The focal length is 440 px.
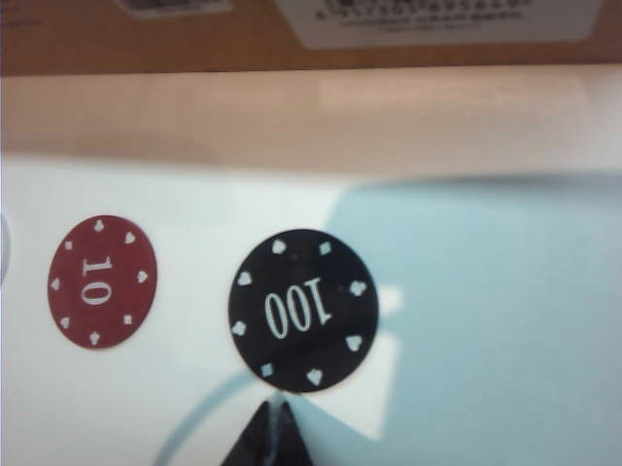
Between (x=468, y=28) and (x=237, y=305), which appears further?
(x=237, y=305)

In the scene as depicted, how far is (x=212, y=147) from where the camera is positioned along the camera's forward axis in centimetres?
12.6

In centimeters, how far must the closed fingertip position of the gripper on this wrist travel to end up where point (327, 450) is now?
1.9

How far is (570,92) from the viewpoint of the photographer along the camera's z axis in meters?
0.096

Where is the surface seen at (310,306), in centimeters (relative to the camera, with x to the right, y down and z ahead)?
(-0.2, 1.8, 10.9)

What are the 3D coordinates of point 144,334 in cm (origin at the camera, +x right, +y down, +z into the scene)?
(-4.9, 2.9, 12.5)

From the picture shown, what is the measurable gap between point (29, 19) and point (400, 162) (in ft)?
0.344

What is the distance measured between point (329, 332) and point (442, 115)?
0.058 meters

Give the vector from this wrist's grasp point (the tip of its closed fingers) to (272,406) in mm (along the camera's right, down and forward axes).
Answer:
(-2, 6, 14)

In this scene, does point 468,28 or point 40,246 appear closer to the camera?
point 468,28

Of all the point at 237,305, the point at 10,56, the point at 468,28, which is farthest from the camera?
the point at 10,56

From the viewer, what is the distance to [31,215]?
147mm

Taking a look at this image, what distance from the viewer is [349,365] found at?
10.4cm

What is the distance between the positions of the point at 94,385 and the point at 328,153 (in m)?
0.094

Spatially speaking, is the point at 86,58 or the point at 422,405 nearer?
the point at 422,405

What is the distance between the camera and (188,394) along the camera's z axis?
118 millimetres

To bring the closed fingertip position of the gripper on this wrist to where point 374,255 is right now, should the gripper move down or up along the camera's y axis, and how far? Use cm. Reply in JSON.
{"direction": "up", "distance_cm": 3.1}

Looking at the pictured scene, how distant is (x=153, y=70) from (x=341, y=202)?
7.5 centimetres

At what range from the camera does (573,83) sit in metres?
0.096

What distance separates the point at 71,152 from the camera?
14.5 centimetres

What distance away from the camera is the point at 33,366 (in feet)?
0.450

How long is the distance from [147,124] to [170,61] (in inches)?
0.80

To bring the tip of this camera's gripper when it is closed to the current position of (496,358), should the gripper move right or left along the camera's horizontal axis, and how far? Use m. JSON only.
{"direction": "right", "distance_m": 0.047}

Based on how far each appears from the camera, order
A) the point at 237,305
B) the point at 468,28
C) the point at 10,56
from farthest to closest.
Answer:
the point at 10,56, the point at 237,305, the point at 468,28

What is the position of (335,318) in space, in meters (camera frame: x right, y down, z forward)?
(0.005, 0.021, 0.106)

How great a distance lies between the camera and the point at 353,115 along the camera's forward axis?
11.3 cm
